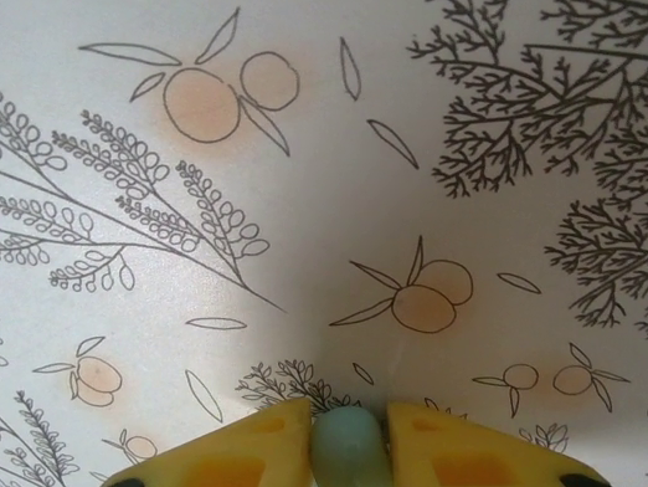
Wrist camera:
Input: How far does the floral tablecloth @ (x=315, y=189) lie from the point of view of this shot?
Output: 0.075 meters.
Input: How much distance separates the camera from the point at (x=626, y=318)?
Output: 0.078 meters.
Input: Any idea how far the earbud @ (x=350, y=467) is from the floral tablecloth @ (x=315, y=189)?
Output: 0.047 meters.
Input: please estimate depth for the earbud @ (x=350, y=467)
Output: 0.081 meters.
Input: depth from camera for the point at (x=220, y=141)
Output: 0.074 meters.
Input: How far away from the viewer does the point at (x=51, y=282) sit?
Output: 0.090 meters.
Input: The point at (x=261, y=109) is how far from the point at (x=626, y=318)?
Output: 0.068 meters.
